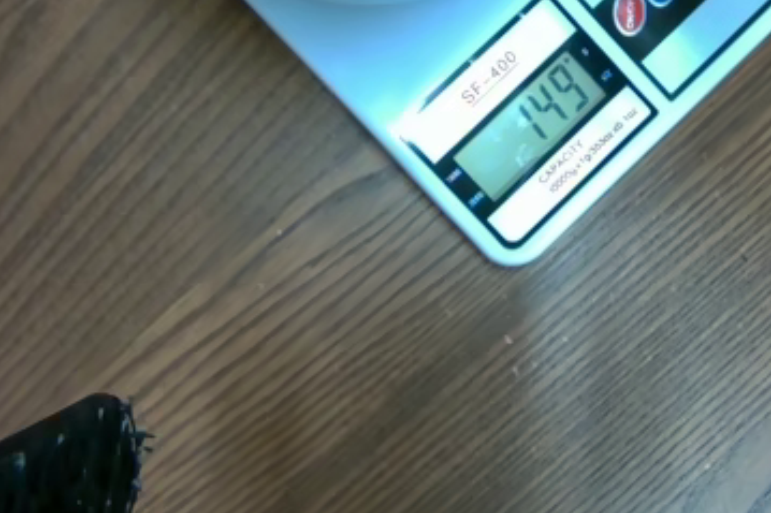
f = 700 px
What advance is still needed to bring the fingertips level with the white scale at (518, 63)? (Unit: cm) Round it.
15

In the photo, does the white scale appear to the left of the hand? (yes/no)
no

What vertical correction in the tool frame aligns the tool tip with the white scale? (Unit: cm) Round it.
1 up

